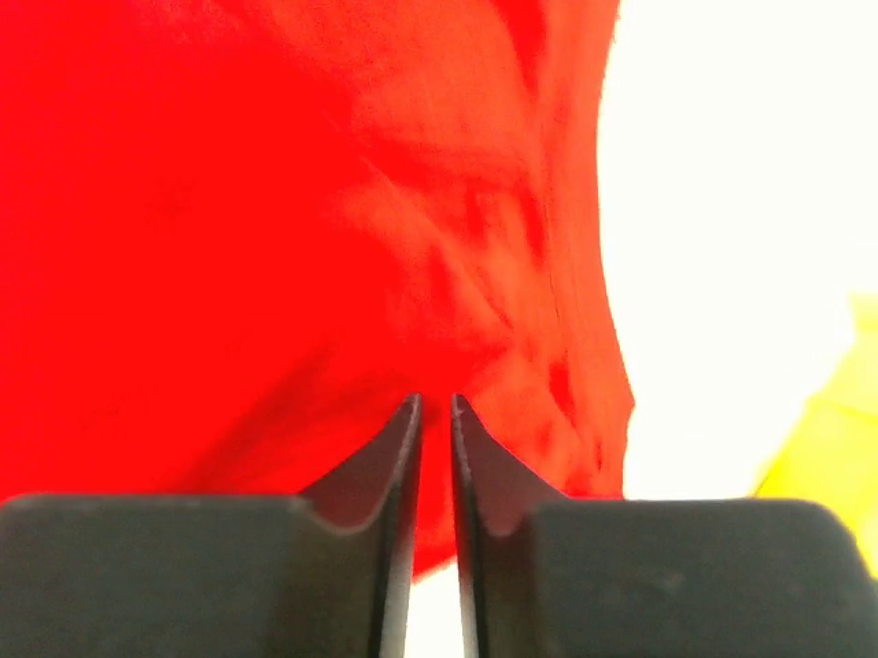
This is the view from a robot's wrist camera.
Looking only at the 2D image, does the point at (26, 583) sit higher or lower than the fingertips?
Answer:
lower
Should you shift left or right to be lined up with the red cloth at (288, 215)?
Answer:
left
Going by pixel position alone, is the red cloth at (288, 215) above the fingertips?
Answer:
yes
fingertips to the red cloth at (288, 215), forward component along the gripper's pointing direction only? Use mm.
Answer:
31 millimetres
